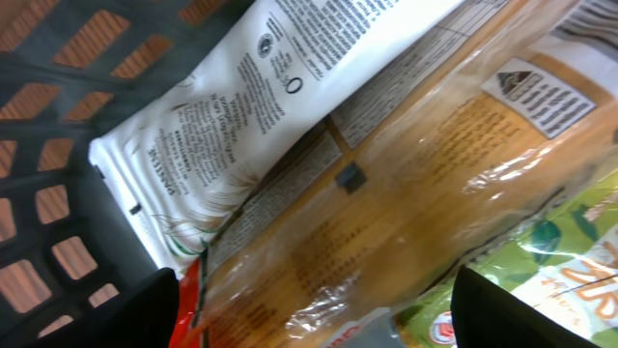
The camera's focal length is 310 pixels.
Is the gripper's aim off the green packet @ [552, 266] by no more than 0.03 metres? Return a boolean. false
